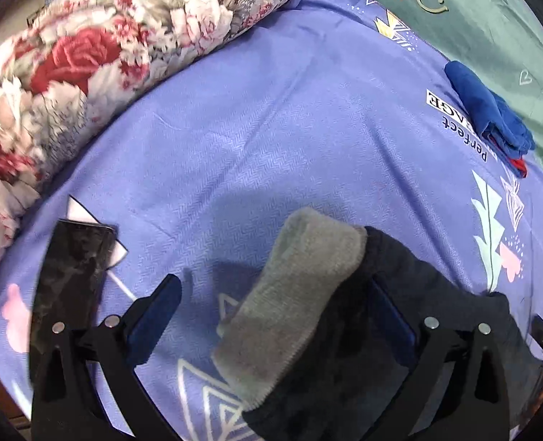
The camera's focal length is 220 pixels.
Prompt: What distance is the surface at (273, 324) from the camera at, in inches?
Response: Approximately 3.5 inches.

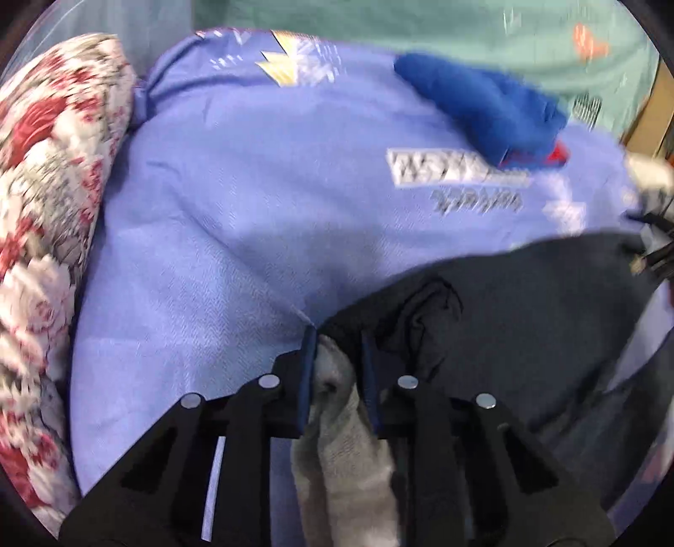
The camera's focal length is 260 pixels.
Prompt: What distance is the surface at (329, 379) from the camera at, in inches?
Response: Approximately 4.2 inches.

